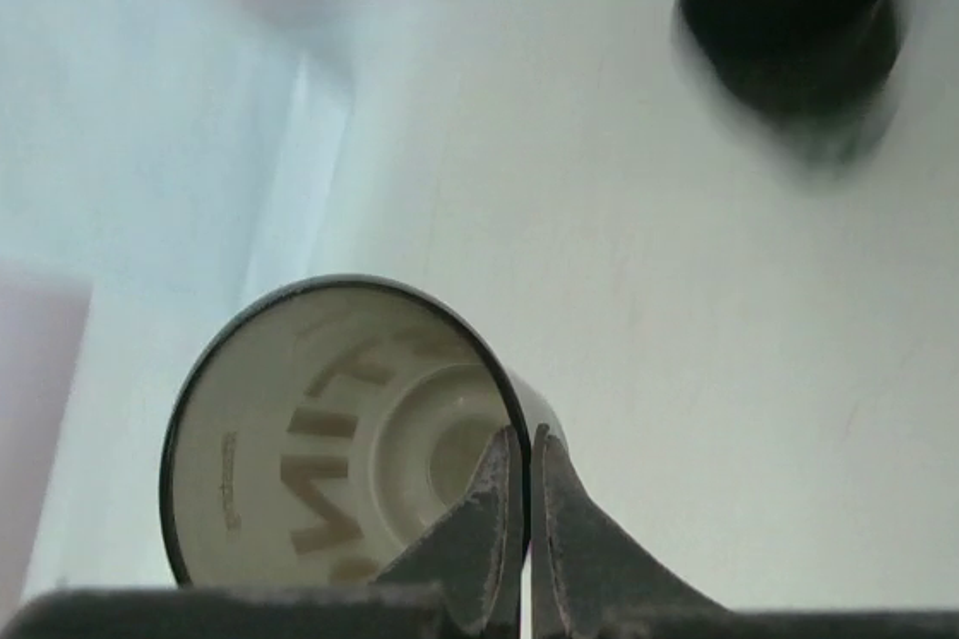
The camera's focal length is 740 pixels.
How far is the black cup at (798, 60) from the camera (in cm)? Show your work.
Actual size ≈ 8.4 cm
Endpoints: (706, 60), (894, 60)
Size in the image = 894 − 706 = 188 px
Distance = focal length × actual size / size in the image = 740 × 8.4 / 188 = 33.1 cm
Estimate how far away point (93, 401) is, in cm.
71.9
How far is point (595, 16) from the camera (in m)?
0.508
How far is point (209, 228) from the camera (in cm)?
52.6
